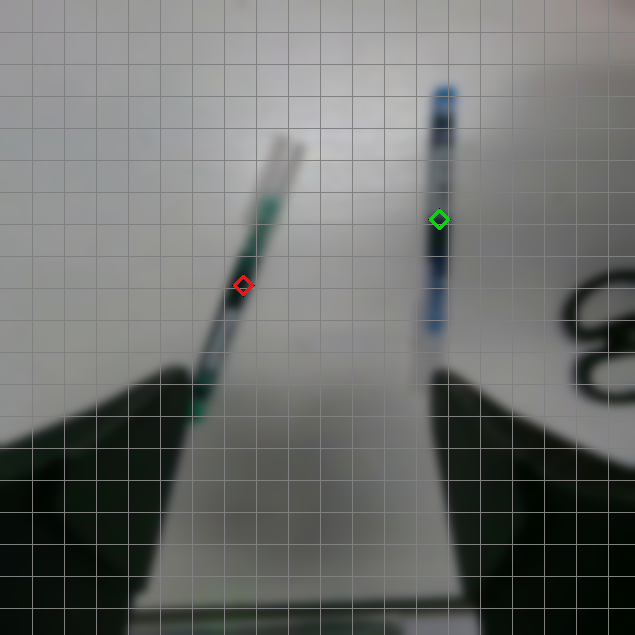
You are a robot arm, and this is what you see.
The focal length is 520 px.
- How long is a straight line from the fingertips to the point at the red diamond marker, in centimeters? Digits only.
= 10.7
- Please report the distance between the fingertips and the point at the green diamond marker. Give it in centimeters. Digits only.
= 12.6
